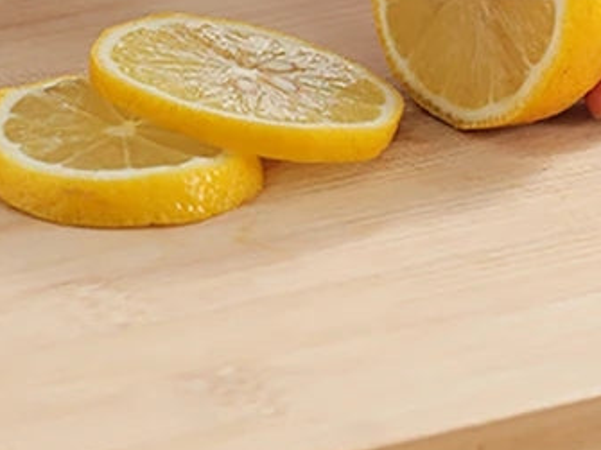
measured depth of the lemon slice located at (246, 86):
74 centimeters.
viewer distance to the surface at (381, 121):
74 centimeters.
estimated depth of the surface at (451, 173):
73 centimeters.
estimated depth of the surface at (24, 217):
71 centimeters.
depth reading for the surface at (348, 293):
69 centimeters.
